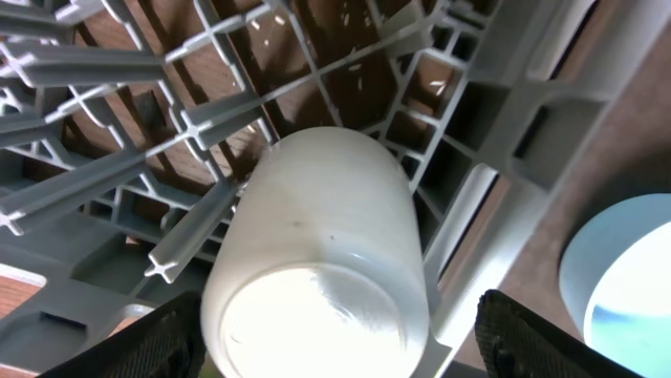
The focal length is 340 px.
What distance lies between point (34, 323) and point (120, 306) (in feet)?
0.098

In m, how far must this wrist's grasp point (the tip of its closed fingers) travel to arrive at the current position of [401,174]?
0.065

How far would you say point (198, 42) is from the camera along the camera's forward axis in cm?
16.2

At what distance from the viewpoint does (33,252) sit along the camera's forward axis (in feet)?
0.528

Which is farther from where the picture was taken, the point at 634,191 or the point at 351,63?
the point at 634,191

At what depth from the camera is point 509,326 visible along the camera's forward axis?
7.8 centimetres

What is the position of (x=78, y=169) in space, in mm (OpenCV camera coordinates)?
(-113, -9, 146)

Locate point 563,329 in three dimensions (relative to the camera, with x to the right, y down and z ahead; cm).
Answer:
(16.1, 9.9, 24.0)

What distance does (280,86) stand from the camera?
186mm

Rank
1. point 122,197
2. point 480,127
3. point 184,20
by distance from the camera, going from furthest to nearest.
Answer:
point 122,197, point 184,20, point 480,127

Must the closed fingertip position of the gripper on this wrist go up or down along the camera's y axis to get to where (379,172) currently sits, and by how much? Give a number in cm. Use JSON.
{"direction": "up", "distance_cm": 4.0}

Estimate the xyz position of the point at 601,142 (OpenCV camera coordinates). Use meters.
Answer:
(0.153, -0.028, 0.196)

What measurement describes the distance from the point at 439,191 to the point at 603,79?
99 millimetres

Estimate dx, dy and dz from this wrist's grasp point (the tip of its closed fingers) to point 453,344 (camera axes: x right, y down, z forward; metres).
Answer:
(0.043, 0.022, 0.027)

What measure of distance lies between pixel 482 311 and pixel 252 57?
0.162 meters

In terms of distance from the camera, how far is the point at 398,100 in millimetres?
179

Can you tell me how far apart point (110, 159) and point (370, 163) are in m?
0.131

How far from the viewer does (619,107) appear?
189 mm

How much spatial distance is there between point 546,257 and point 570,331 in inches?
2.63

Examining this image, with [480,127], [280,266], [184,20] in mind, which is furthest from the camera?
[184,20]

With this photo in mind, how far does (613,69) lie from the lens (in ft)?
0.296

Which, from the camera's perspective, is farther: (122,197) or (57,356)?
(122,197)

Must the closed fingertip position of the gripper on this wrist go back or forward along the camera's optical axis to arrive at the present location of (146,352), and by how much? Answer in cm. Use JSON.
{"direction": "back", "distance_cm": 2.9}

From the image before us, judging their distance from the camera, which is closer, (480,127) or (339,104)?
(480,127)

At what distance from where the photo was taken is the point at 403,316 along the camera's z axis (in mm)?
83

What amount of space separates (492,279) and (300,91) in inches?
5.18

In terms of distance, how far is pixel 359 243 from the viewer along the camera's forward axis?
8.4 centimetres
